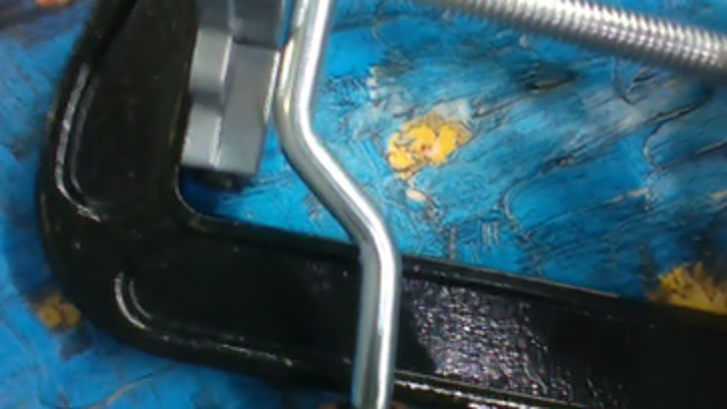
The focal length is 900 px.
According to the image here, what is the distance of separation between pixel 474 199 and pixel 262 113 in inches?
3.01

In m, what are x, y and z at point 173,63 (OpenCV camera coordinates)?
(-0.056, -0.042, 0.268)

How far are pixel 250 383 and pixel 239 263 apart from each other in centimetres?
3.8

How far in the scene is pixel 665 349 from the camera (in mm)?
277

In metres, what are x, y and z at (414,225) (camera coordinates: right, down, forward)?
(0.016, 0.007, 0.283)

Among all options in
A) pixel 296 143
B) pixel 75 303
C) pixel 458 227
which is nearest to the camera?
pixel 296 143

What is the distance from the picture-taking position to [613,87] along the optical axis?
11.56 inches

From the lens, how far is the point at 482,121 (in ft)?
0.940

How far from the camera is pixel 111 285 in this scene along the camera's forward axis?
0.258 m

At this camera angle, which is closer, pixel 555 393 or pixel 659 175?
pixel 555 393

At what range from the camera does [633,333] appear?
0.906 ft

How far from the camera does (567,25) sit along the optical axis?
0.889 ft

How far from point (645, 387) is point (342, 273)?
9.8 cm

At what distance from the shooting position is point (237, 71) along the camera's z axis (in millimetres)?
241

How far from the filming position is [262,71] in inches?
9.56

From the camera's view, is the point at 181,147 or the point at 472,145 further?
the point at 472,145

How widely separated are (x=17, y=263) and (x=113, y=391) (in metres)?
0.048

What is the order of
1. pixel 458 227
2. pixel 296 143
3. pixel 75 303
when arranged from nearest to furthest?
pixel 296 143, pixel 75 303, pixel 458 227

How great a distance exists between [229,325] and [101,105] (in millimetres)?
74

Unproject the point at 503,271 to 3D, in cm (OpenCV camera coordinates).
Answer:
(4.2, 2.0, 27.6)

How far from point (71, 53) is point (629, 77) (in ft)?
0.569

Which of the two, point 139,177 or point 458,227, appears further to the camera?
point 458,227

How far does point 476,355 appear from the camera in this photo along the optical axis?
26.9 cm
